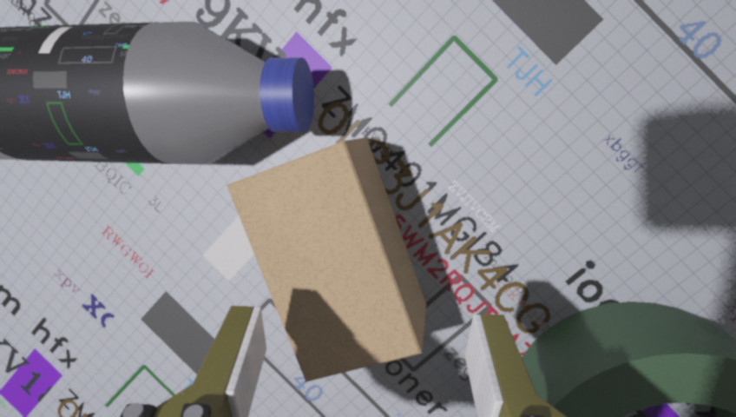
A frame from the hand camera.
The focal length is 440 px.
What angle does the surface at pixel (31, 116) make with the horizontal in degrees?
18
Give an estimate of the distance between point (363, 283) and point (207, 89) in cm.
9.5
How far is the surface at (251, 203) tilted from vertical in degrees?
90
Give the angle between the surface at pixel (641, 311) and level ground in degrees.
90
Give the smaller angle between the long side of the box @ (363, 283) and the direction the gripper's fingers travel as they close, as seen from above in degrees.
68
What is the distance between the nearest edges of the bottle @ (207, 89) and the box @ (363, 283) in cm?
1.0
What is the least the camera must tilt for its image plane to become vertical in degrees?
76
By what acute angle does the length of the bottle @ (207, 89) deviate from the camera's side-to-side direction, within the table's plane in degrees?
1
